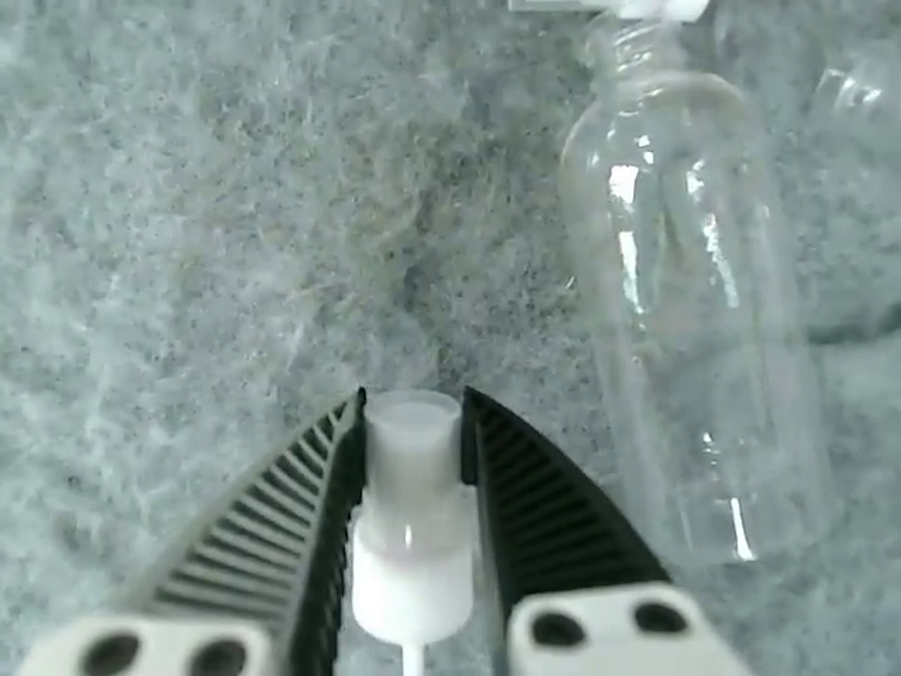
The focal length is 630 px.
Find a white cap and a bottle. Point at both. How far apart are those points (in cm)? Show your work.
White cap: at (411, 595), depth ≈ 12.9 cm
Bottle: at (686, 282), depth ≈ 14.7 cm
Difference in the image plane ≈ 9.0 cm
Depth difference = 14.7 - 12.9 = 1.8 cm
Straight-line distance = √(difference in the image plane² + depth difference²) = √(9.0² + 1.8²) = 9.2 cm
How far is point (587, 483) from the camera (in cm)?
10.4
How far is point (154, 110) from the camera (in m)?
0.15
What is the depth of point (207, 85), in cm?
15.0
